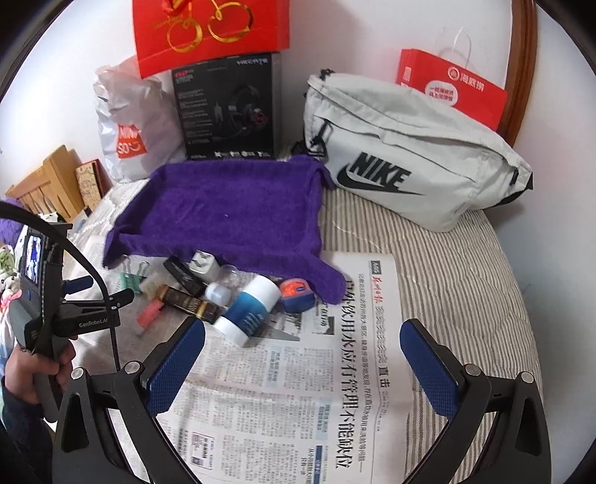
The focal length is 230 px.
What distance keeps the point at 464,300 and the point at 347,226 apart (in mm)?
208

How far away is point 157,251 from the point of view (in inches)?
11.01

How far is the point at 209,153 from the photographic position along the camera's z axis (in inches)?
17.62

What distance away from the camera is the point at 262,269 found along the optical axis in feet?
0.899

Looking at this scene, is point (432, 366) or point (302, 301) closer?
point (432, 366)

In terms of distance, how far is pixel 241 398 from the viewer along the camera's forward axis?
7.18 inches

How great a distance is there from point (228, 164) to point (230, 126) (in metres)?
0.092

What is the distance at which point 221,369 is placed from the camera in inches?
8.03

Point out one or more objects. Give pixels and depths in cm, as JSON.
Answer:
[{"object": "grey Nike bag", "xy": [410, 156], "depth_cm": 28.3}, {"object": "orange-and-blue tape measure", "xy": [296, 294], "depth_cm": 24.2}]

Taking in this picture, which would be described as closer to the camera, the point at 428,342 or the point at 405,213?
the point at 428,342

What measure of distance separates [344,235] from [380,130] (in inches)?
6.89

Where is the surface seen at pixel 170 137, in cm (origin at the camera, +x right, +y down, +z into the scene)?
(-29.1, -25.5, 39.5)

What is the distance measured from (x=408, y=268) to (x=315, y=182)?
0.628 feet

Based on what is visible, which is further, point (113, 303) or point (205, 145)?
point (205, 145)

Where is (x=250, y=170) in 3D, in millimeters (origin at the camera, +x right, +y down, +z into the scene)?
(-96, -152, 394)

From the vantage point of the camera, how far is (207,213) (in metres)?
0.346

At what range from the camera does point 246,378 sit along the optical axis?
0.199m

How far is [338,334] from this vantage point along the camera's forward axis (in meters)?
0.234
